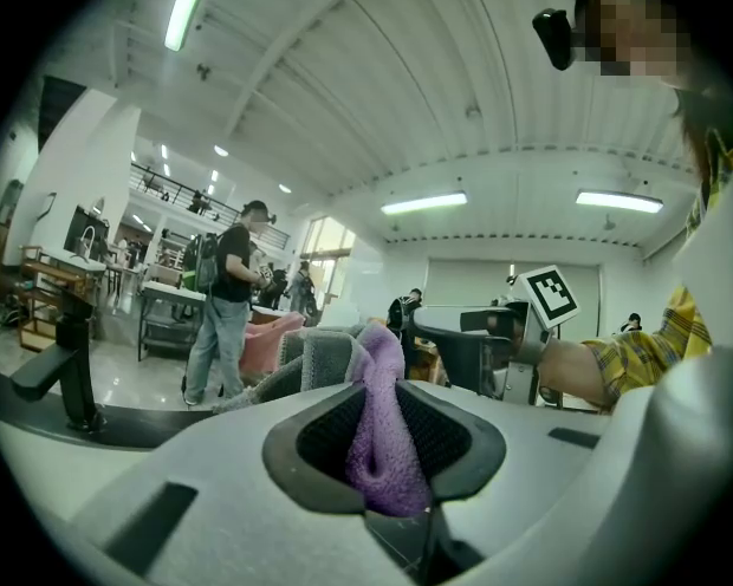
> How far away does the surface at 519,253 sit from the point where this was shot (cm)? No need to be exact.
280 cm.
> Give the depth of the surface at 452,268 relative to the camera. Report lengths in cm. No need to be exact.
380 cm.
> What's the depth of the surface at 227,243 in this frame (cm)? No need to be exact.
108 cm.
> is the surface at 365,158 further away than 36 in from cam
Yes.
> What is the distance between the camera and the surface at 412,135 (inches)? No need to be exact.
62 in.
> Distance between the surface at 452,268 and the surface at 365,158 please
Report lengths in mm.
2901 mm.
